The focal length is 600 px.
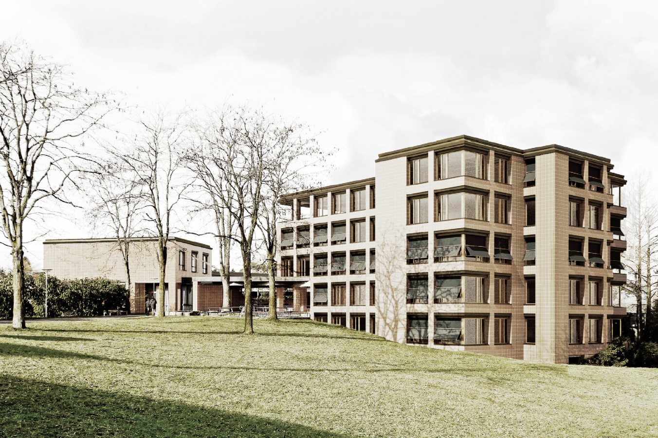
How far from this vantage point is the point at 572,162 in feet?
164

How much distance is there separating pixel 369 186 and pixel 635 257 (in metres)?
29.2

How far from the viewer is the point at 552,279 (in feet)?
153

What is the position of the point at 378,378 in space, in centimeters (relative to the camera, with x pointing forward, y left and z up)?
(2509, -207, -669)

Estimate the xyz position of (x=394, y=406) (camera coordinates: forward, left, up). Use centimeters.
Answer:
(2020, -221, -632)

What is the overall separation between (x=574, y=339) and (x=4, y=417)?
44207 mm

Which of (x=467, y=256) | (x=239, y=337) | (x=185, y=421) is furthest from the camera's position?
(x=467, y=256)

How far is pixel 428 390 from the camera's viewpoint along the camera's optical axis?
23641 millimetres

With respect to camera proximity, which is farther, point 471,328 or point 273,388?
point 471,328

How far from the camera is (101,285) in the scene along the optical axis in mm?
53219

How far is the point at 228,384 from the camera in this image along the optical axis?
20578 millimetres

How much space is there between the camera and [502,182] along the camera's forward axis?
48.2 m

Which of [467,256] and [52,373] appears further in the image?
[467,256]

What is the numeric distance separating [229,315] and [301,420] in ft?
118

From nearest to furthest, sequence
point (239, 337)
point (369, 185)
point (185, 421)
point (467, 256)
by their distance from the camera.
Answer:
point (185, 421)
point (239, 337)
point (467, 256)
point (369, 185)

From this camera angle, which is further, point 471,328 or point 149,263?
point 149,263

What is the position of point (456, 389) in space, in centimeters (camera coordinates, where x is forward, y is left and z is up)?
(2481, -527, -704)

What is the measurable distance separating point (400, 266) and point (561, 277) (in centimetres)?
1260

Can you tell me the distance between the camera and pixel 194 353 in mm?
26141

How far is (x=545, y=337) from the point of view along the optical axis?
153 ft

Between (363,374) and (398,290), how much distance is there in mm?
22839

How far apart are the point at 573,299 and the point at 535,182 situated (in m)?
9.93

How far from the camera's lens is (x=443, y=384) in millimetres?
25656
